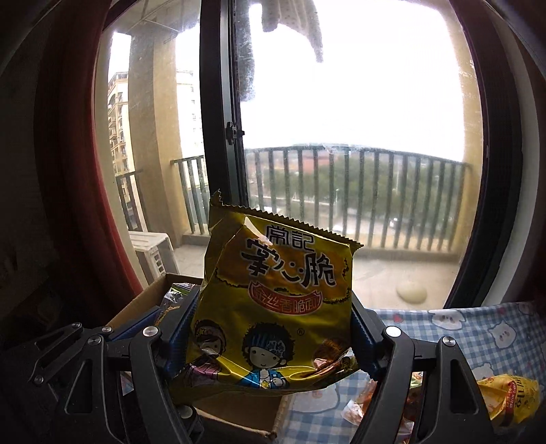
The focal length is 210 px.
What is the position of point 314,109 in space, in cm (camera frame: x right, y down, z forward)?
(10.7, -31.3, 45.2)

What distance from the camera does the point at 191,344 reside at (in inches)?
3.01

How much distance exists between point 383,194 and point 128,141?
3.887 ft

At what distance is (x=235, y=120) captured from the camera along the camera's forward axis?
0.50 metres

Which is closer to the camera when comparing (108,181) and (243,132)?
(243,132)

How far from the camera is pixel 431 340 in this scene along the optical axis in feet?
0.93

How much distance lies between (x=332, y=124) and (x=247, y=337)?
519mm

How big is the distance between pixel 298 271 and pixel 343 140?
0.48m

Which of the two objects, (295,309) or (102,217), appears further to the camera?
(102,217)

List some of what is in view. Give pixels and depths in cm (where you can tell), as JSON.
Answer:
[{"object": "yellow bag", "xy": [273, 307], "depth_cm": 8.3}, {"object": "checked cloth", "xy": [478, 334]}]

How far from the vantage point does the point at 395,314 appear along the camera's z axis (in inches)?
14.65

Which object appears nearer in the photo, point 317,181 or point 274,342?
point 274,342

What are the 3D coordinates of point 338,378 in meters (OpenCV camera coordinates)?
(0.030, 0.066, 0.076)

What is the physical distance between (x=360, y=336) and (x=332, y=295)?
0.02 metres

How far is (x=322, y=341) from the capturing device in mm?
80

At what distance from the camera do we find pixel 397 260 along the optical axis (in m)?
0.56

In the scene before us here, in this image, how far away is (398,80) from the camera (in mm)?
345

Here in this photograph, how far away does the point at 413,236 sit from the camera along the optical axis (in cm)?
51.3
